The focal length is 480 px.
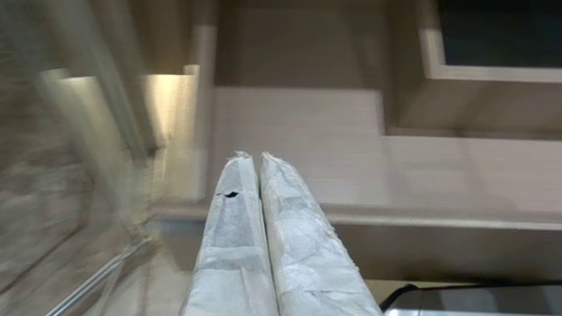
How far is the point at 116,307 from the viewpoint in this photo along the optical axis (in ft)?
2.215

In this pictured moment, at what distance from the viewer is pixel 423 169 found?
574 mm

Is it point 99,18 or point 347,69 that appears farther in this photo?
point 347,69

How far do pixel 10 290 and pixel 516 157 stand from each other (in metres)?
0.702

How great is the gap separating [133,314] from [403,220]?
0.484 metres

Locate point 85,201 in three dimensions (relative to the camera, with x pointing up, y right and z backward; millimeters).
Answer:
(-70, -317, -731)

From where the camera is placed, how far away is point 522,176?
583 millimetres

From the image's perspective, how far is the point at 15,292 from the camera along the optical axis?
0.647m

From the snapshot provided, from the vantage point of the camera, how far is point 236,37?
24.54 inches

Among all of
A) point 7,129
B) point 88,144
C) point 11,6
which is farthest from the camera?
point 7,129

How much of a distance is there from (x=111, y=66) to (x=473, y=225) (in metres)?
0.404

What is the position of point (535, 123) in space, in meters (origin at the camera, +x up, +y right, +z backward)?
(0.038, 0.289, -0.594)

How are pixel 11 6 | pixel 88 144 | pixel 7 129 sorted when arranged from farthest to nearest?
pixel 7 129 → pixel 88 144 → pixel 11 6

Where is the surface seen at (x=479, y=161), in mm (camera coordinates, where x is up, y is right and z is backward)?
(-6, 226, -585)

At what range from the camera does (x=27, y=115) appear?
0.779 metres

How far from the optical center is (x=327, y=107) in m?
0.594

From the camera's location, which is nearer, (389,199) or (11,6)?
(11,6)

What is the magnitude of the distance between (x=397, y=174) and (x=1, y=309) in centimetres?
58.0

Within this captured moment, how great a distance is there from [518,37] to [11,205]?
76.8cm

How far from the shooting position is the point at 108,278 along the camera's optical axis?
2.211ft

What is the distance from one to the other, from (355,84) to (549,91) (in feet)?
0.666

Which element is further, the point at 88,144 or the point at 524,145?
the point at 524,145

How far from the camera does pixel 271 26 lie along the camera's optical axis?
2.078 feet
